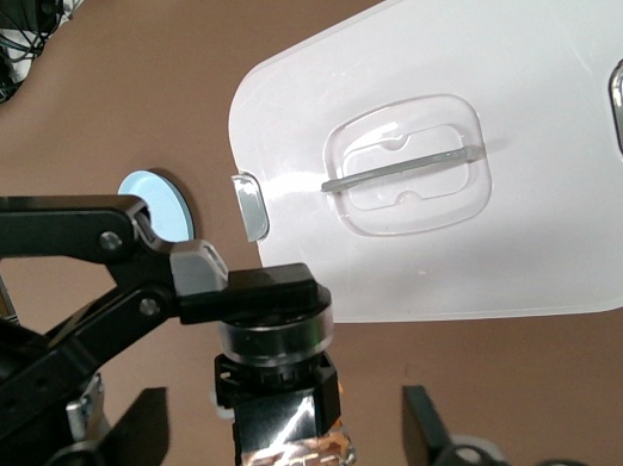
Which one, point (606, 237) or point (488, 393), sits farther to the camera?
point (488, 393)

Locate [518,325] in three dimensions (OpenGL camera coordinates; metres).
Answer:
(0.214, -0.096, -0.474)

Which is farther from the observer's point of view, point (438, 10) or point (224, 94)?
point (224, 94)

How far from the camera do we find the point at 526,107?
0.29 metres

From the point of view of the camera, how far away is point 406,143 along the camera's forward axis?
0.34 metres

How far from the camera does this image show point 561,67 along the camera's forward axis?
27.3 cm

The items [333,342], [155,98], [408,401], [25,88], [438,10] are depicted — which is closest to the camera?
[408,401]

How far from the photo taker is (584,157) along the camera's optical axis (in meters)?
0.28

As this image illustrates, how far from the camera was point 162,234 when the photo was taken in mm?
746

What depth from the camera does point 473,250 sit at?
0.33m

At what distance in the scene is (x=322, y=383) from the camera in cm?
12.2

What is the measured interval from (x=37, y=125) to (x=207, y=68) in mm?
485

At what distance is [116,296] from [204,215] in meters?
0.55

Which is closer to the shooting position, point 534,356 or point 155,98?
point 534,356

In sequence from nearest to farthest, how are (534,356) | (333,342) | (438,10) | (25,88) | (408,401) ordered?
(408,401), (438,10), (534,356), (333,342), (25,88)

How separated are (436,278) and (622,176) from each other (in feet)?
0.46

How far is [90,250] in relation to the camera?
0.461ft

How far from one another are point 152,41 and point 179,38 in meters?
0.06

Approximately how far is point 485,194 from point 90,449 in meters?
0.28

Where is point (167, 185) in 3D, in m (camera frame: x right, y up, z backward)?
(-0.218, 0.072, -0.701)

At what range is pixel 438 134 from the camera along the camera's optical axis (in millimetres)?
327

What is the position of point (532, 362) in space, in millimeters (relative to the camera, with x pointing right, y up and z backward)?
(229, -135, -475)

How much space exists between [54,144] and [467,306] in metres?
0.84
